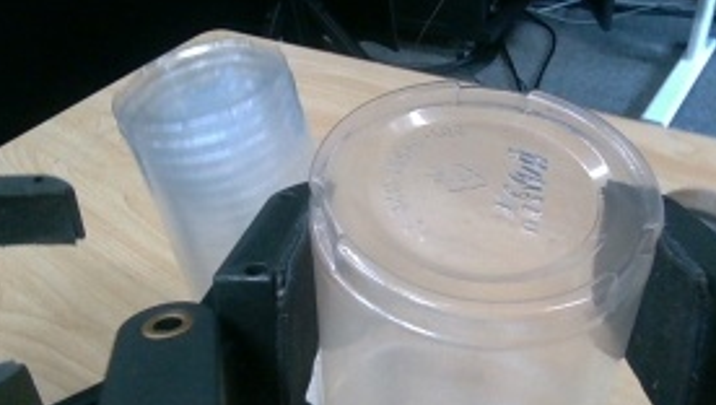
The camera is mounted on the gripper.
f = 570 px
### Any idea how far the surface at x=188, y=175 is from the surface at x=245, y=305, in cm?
9.5 centimeters

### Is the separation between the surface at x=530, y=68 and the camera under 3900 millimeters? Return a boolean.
true

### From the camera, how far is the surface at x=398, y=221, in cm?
8.3 centimeters

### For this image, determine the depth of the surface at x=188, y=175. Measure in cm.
15.9 centimeters

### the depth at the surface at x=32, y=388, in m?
0.145 meters

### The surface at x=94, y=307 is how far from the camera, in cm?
36.3 centimeters

